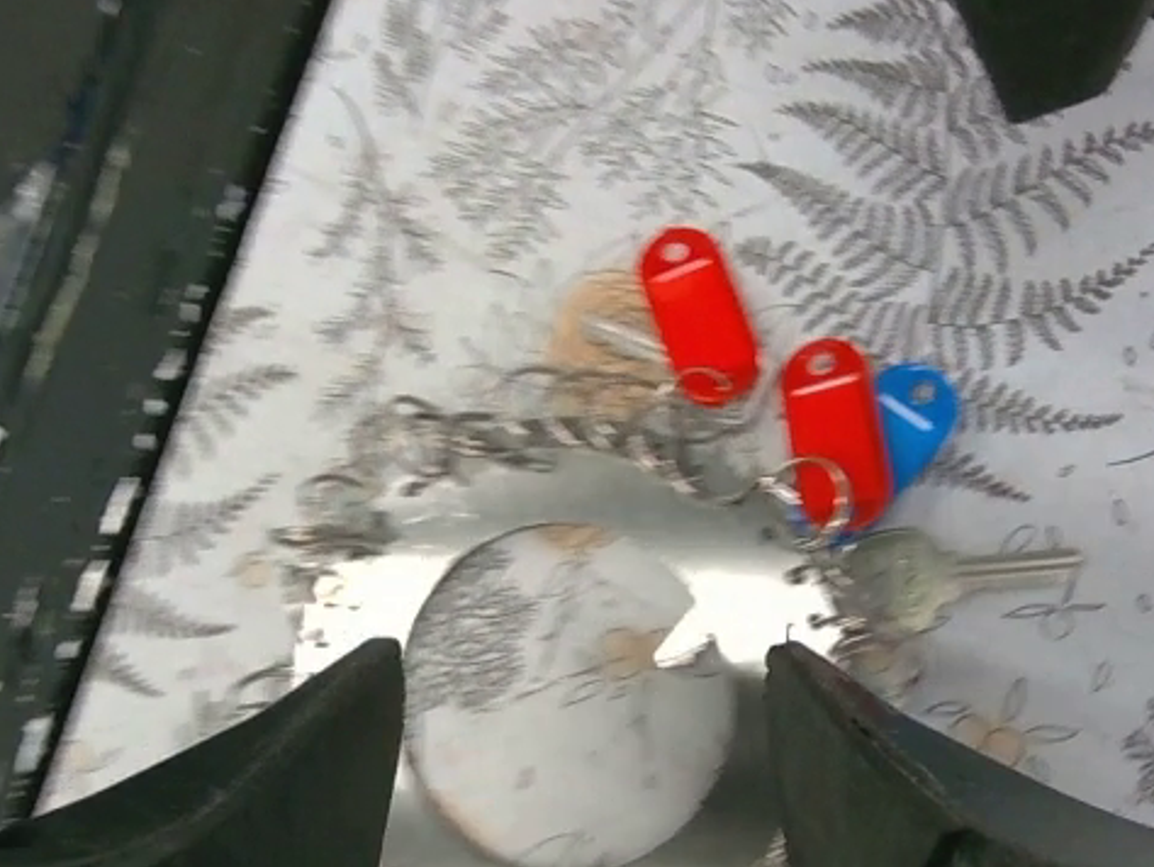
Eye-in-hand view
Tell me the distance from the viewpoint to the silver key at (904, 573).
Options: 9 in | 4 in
9 in
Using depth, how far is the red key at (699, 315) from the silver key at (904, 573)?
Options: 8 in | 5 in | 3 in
3 in
